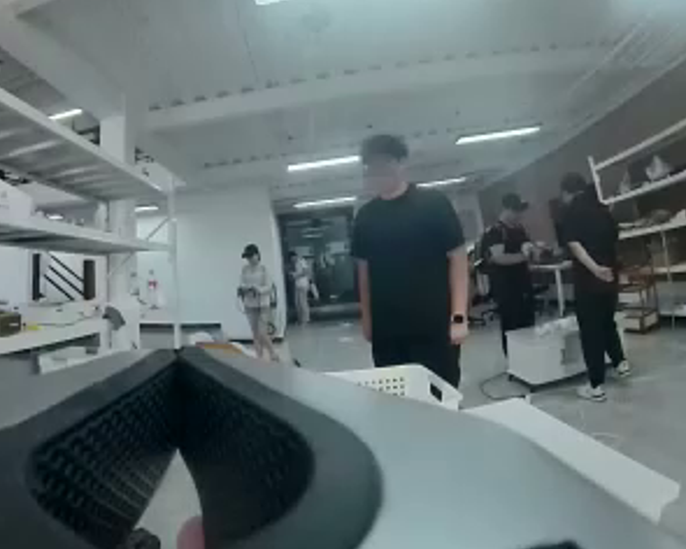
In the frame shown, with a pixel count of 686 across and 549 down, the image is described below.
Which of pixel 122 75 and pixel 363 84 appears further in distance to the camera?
pixel 363 84

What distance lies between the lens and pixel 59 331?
107.0cm

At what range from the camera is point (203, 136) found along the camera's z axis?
12.602ft

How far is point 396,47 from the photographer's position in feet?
9.294

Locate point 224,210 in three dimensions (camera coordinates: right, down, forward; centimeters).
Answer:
(-204.5, -109.6, 597.9)

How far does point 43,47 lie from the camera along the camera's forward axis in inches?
52.16

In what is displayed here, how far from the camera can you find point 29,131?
3.163 feet

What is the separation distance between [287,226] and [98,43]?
17.943ft

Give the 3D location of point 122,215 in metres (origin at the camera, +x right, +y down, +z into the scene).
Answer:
(-1.713, -0.412, 2.385)

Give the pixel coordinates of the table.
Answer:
(594, 452)

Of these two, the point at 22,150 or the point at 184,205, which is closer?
the point at 22,150

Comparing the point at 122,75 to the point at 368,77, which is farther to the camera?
the point at 368,77

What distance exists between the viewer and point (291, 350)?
5.542 metres

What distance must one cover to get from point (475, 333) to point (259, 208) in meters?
3.961

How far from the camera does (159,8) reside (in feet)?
5.295

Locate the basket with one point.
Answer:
(396,387)

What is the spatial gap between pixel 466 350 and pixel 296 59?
157.22 inches

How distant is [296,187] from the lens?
6269mm

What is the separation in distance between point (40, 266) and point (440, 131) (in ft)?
20.343
